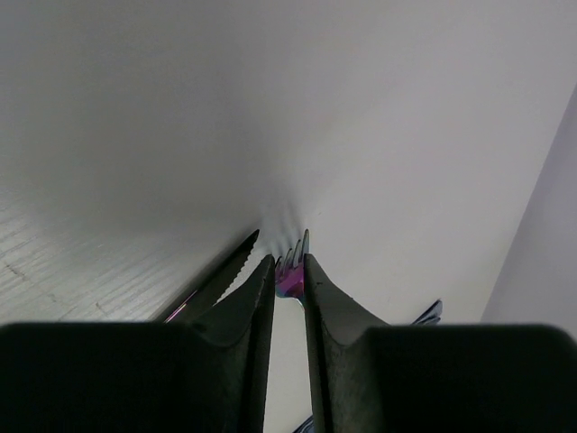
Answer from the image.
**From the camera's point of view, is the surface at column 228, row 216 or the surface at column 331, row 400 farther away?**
The surface at column 228, row 216.

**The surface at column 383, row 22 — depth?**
14 cm.

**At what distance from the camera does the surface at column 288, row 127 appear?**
13 cm.

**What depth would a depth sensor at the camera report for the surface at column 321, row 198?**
17 cm.

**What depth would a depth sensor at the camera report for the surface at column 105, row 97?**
9 cm.

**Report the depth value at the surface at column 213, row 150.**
12 cm.

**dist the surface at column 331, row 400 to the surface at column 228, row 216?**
9 cm.

